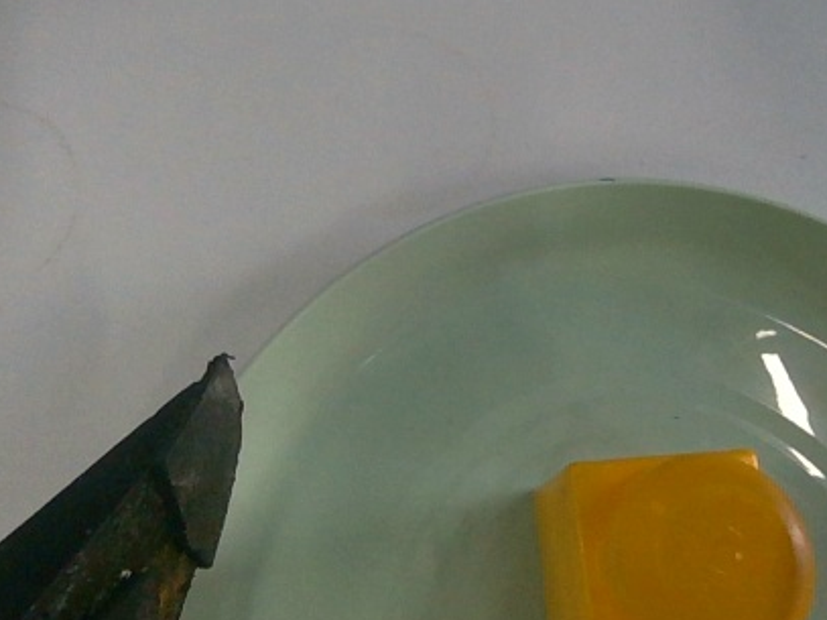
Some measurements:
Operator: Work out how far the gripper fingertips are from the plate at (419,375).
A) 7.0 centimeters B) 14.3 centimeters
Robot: A
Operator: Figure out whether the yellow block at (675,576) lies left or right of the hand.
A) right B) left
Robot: A
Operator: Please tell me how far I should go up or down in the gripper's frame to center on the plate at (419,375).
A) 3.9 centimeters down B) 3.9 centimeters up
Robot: A
